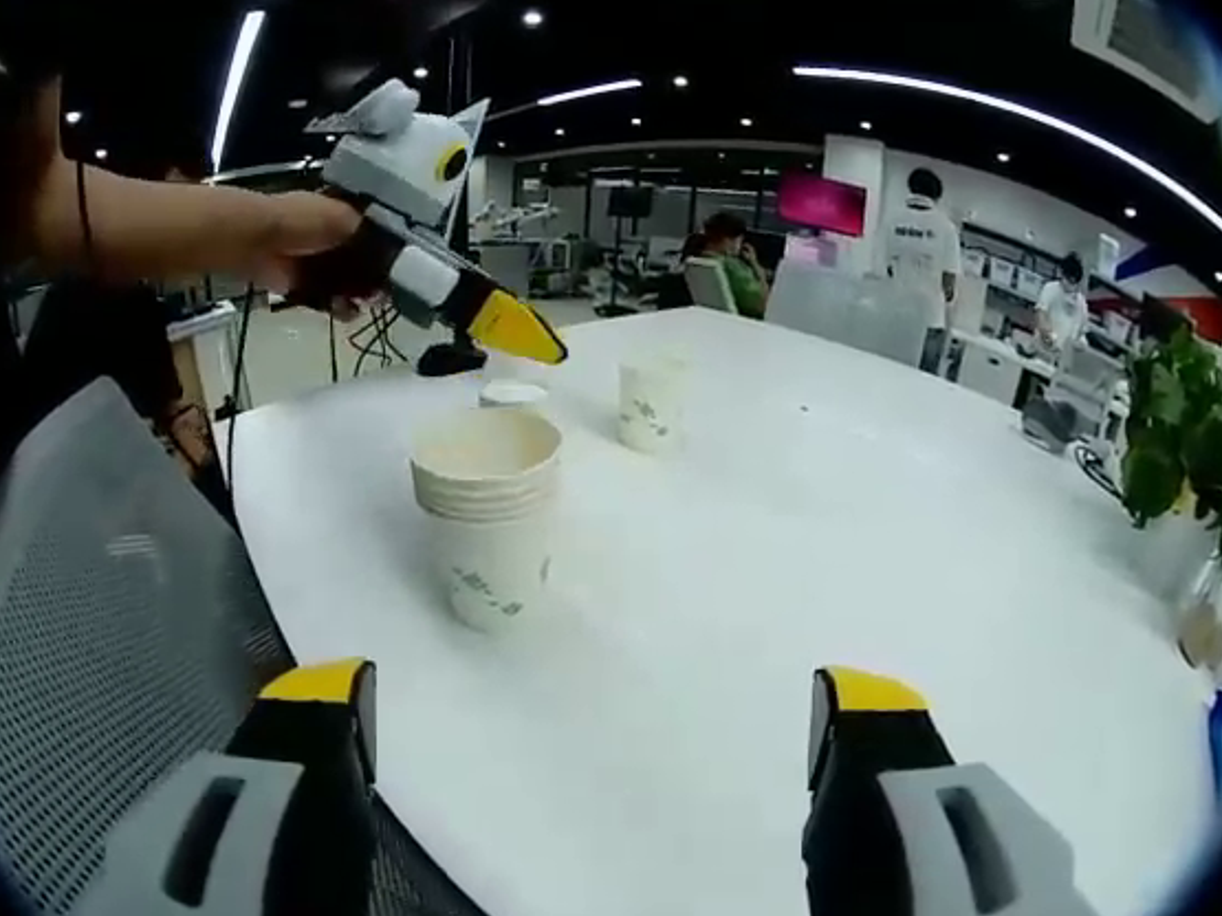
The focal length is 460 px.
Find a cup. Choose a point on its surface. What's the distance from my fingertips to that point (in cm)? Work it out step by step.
Where the fingertips would meet: at (628, 636), depth ~ 12.8 cm
Cup: at (483, 463), depth ~ 24.1 cm
Forward = object depth - fingertip depth = 24.1 - 12.8 = 11.3 cm
Right of the fingertips ~ -6.7 cm
Down from the fingertips ~ -4.7 cm
Straight-line distance = sqrt(forward**2 + right**2 + down**2) = sqrt(11.3**2 + (-6.7)**2 + (-4.7)**2) = 14.0 cm
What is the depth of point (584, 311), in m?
4.71
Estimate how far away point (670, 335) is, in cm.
91.2
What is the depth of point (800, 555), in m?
0.31
